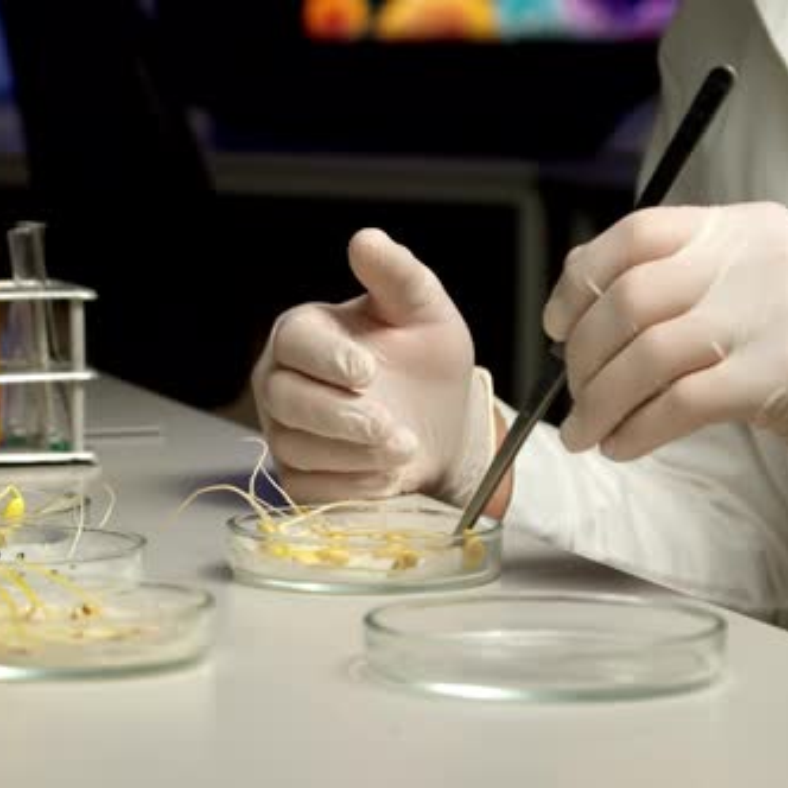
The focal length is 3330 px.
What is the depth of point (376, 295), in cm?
129.0
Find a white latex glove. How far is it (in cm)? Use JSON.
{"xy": [376, 388], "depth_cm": 133.0}
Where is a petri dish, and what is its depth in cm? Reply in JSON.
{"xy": [544, 646], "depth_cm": 98.6}
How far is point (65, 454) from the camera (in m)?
1.382
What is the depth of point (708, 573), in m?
1.523
